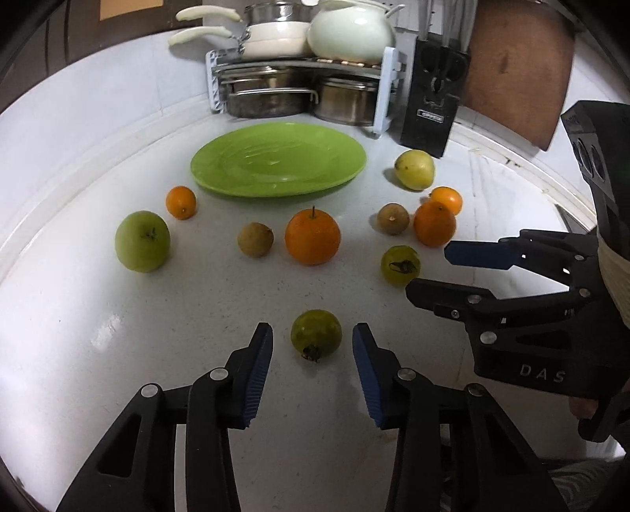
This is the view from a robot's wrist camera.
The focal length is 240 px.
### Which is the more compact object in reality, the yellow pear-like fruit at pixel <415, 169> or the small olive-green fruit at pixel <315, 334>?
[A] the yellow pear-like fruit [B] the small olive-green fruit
B

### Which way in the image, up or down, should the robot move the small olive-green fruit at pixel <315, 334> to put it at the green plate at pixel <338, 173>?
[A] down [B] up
B

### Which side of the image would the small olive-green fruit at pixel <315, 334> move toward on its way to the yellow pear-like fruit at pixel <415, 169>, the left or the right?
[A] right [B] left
A

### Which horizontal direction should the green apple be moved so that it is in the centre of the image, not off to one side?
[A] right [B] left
A

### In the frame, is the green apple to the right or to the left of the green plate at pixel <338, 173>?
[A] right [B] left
B

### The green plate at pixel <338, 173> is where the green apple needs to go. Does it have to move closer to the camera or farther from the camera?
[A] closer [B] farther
B

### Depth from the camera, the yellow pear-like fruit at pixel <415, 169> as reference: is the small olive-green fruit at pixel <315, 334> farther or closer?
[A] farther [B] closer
B

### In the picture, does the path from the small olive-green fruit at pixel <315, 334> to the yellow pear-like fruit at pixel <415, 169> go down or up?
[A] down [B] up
B

